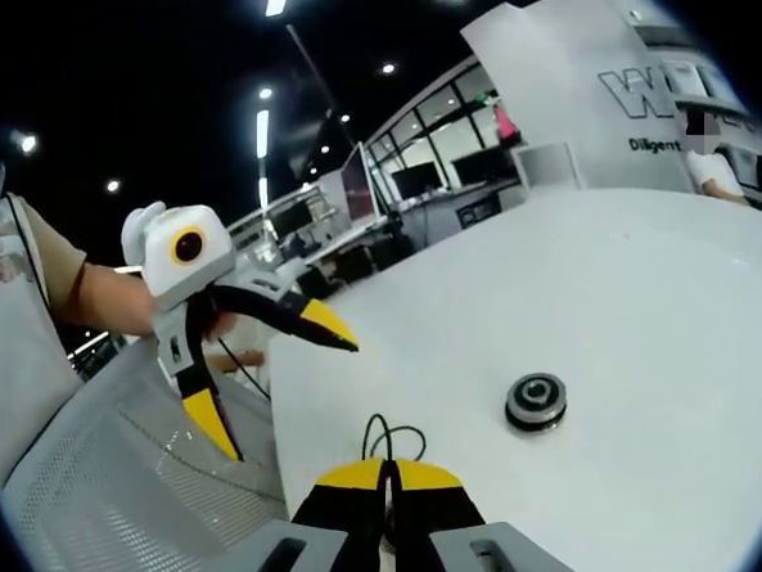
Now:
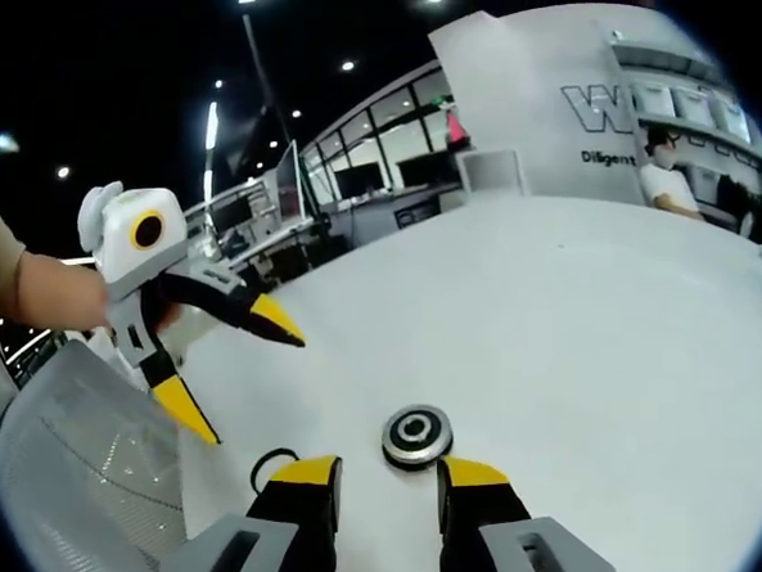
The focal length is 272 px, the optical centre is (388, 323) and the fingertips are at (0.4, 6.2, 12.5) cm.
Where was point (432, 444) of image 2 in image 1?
[551, 406]
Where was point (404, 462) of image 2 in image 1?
[527, 421]
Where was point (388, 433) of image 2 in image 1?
[513, 396]
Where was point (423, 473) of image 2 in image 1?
[541, 433]
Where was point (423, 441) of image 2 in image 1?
[544, 403]
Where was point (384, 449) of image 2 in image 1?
[508, 411]
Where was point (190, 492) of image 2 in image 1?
[290, 476]
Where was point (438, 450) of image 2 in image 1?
[555, 412]
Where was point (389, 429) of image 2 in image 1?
[514, 393]
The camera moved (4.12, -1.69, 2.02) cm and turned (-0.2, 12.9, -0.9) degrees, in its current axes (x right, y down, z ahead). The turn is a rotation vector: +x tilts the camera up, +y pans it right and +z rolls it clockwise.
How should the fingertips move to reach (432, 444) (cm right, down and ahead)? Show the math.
Match in image 1: (551, 406)
Lens distortion: too large to triangulate
Estimated depth ≈ 13.9 cm
Right of the camera ≈ 2.4 cm
Down from the camera ≈ 6.7 cm
From the fingertips = (right, down, depth) − fingertips = (2.4, 6.7, 13.9) − (0.4, 6.2, 12.5) = (2.0, 0.5, 1.4) cm
Between the fingers? maybe
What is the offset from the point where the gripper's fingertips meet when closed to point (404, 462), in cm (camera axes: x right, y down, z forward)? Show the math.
Match in image 1: (527, 421)
Lens distortion: too large to triangulate
Estimated depth ≈ 13.8 cm
Right of the camera ≈ 0.9 cm
Down from the camera ≈ 7.7 cm
From the fingertips = (right, down, depth) − fingertips = (0.9, 7.7, 13.8) − (0.4, 6.2, 12.5) = (0.5, 1.5, 1.3) cm
Between the fingers? maybe
